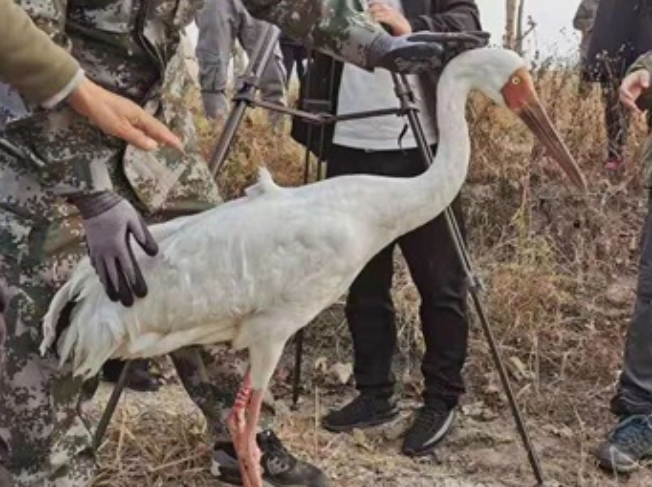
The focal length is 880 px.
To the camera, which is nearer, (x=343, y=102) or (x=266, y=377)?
(x=266, y=377)

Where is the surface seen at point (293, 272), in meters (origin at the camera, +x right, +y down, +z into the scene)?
(-0.08, 0.07, 2.26)

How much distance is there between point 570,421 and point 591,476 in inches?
20.6

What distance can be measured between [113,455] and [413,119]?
62.1 inches

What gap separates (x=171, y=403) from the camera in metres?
3.61

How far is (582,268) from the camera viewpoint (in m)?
4.88

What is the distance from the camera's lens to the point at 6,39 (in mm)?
1648

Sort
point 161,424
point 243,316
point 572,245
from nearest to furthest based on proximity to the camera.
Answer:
1. point 243,316
2. point 161,424
3. point 572,245

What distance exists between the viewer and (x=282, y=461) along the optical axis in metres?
2.94

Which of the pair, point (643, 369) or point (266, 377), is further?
point (643, 369)

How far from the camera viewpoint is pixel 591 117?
217 inches

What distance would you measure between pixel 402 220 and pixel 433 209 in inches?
3.6

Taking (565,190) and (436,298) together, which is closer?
(436,298)

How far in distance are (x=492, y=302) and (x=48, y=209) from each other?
2.64 m

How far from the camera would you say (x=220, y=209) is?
7.81 ft

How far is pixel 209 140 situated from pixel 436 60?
3.28m

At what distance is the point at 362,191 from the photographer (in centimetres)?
236

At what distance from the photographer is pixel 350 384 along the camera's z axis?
4092 mm

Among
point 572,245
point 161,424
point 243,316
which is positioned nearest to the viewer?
point 243,316

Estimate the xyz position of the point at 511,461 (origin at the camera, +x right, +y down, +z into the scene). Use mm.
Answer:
(726, 855, 3422)

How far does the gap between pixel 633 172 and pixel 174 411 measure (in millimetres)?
3343

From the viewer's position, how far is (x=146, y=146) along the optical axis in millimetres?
2016

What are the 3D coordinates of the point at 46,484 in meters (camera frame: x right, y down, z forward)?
(-0.80, 0.69, 2.50)
